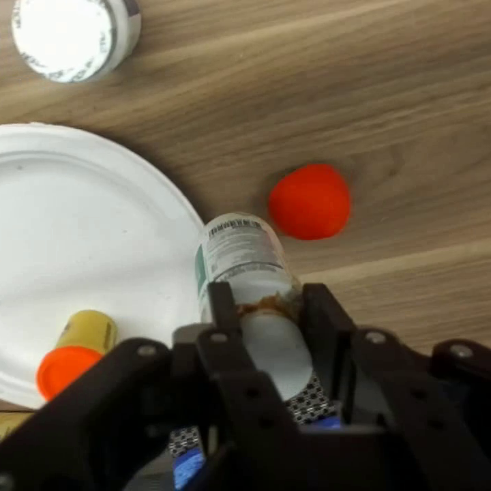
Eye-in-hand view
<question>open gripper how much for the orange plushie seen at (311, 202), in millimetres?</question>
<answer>Approximately 47 millimetres</answer>
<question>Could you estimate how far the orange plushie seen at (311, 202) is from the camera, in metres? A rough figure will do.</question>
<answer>Approximately 0.28 metres</answer>
